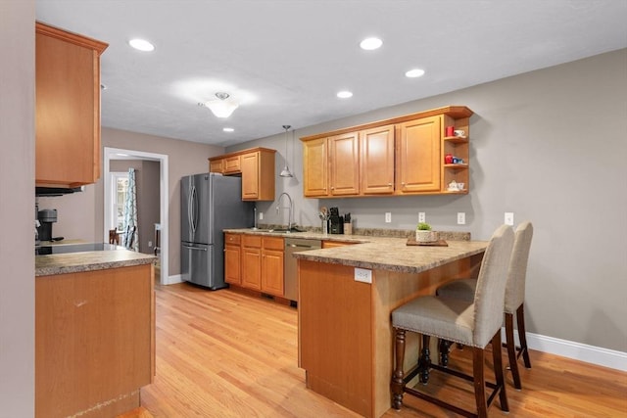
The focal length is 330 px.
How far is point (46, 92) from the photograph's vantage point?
1.70 meters

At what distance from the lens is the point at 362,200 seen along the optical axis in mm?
4113

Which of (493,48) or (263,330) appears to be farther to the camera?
(263,330)

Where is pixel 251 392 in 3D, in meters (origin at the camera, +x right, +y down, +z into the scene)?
(-0.41, 1.22, 2.16)

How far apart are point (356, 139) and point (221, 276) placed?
2945 mm

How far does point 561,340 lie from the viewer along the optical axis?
8.97 ft

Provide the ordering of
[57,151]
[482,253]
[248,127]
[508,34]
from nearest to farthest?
[57,151]
[508,34]
[482,253]
[248,127]

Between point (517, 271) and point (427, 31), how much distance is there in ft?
5.89

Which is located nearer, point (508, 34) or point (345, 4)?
point (345, 4)

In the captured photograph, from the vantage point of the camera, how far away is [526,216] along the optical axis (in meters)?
2.92

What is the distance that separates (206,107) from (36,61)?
86.9 inches

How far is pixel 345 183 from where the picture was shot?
154 inches

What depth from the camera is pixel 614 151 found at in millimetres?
2527

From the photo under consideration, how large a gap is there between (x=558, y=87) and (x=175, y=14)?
3032 millimetres

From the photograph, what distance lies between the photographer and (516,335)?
2928 millimetres

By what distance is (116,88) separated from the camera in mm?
3223

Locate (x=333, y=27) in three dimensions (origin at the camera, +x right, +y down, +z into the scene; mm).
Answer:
(135, -1218, 2189)

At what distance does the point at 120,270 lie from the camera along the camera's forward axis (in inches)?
75.4

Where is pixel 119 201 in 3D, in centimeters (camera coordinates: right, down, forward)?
(-470, -19, 788)

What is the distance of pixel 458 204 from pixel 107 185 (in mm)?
4669

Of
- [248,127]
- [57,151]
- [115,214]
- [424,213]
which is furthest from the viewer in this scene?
[115,214]

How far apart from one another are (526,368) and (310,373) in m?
1.70

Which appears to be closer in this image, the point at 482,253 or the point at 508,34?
the point at 508,34
